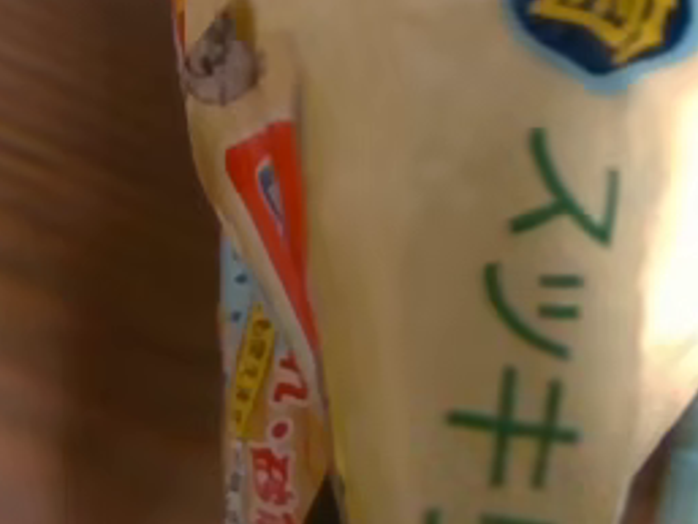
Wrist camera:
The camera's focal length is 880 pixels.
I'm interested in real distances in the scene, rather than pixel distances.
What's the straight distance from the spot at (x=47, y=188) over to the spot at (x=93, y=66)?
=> 1.4 inches
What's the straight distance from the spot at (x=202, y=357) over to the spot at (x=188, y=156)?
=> 2.1 inches
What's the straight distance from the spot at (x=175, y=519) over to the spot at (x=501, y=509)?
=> 6.9 inches
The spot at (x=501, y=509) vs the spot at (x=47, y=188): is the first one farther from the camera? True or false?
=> false
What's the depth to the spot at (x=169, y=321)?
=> 9.2 inches
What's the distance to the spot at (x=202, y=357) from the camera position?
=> 9.4 inches
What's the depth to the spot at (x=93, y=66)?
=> 9.1 inches
